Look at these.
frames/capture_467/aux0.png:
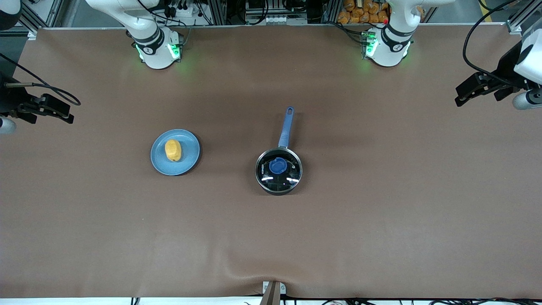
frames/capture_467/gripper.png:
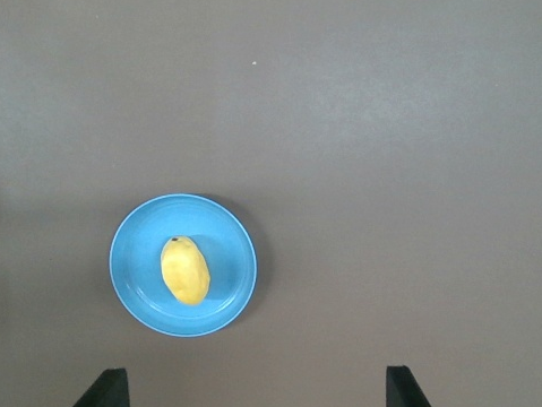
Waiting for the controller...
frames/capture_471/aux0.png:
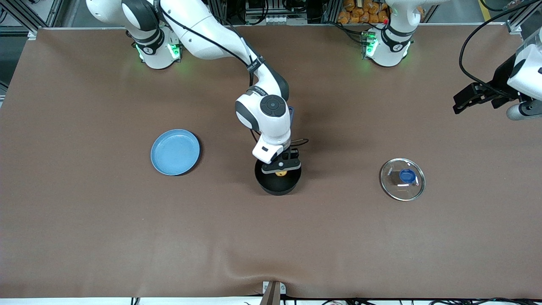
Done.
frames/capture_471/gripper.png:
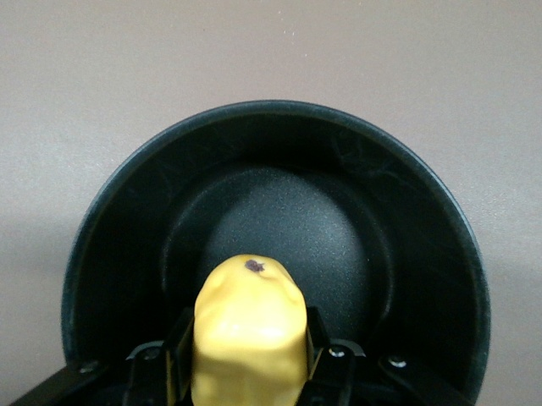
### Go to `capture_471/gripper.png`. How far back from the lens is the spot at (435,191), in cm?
I'd estimate 13.1 centimetres.

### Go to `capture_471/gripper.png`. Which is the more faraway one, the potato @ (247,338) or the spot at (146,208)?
The spot at (146,208) sits farther back.

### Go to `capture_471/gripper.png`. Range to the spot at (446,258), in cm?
I'd estimate 14.5 centimetres.

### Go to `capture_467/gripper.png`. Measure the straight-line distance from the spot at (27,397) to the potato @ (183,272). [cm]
About 34.1 centimetres.

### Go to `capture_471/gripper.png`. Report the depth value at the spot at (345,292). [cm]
21.1 centimetres.

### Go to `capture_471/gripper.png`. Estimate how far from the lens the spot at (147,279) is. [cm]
Around 20.5 centimetres.

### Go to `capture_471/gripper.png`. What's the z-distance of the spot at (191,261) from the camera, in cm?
The camera is 21.9 centimetres from the spot at (191,261).

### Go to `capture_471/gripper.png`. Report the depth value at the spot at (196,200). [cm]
It's 21.9 centimetres away.

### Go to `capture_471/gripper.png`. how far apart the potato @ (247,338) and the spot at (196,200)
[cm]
It's about 12.4 centimetres.

